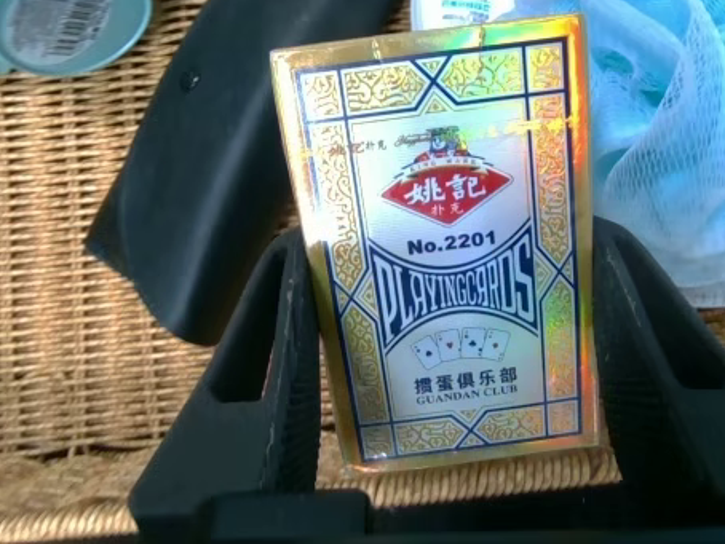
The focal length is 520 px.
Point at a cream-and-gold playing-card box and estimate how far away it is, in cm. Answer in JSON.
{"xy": [439, 241], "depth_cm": 10.0}
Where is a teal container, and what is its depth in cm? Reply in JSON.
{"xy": [56, 18], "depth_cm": 18.1}
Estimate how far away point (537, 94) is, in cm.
9.5
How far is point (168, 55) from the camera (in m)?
0.224
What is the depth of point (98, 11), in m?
0.189
